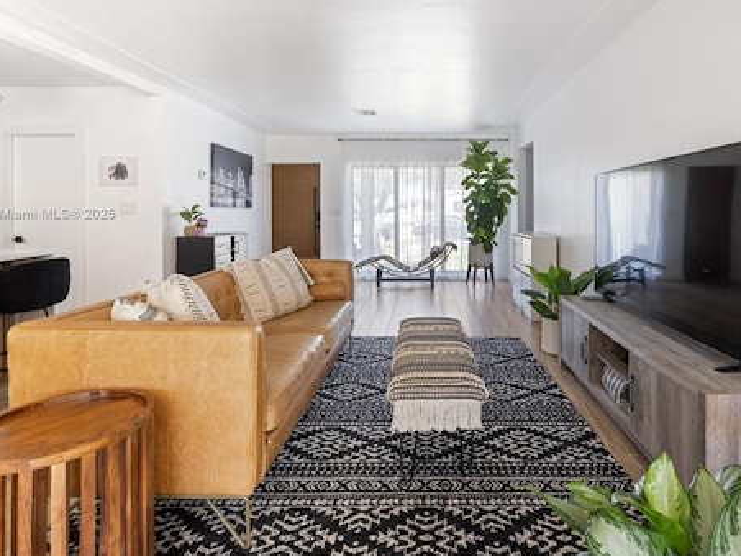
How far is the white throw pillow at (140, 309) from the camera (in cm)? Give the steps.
Edge pixels: (110, 316), (169, 317)
Physical span ≈ 22.8 cm
Span in pixels = √((169 − 110)² + (317 − 316)²) = 59 px
Focal length ≈ 500 px
Distance from the camera = focal length × physical span / span in pixels = 500 × 22.8 / 59 = 193.2 cm
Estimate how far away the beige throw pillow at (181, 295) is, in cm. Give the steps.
Edge pixels: (144, 285), (219, 320)
Physical span ≈ 36.2 cm
Span in pixels = √((219 − 144)² + (320 − 285)²) = 83 px
Distance from the camera = focal length × physical span / span in pixels = 500 × 36.2 / 83 = 218.1 cm
